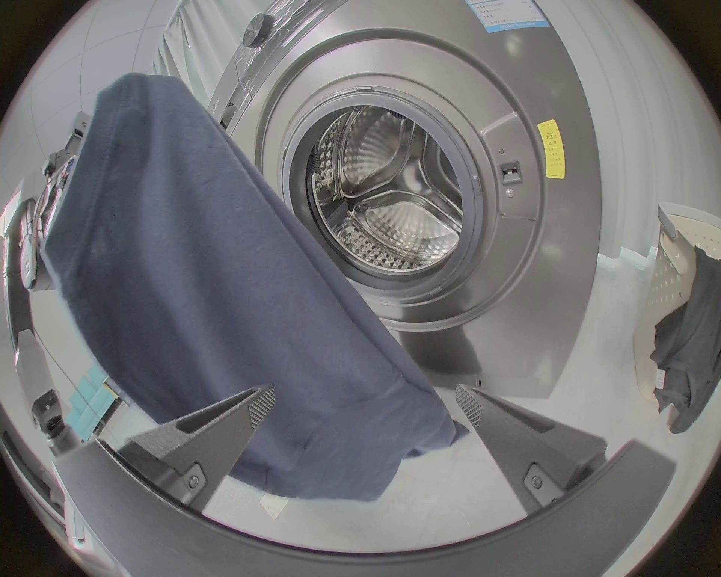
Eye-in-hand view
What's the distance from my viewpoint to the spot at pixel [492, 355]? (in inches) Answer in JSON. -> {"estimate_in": 11.5}
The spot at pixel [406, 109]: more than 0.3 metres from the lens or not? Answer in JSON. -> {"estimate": false}
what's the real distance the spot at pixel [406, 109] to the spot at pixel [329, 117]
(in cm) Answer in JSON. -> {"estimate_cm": 10.7}
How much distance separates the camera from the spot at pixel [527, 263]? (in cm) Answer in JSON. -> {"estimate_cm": 18.6}
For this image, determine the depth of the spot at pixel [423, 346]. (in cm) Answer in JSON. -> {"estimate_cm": 37.1}
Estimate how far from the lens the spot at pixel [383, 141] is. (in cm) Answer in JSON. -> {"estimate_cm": 43.2}
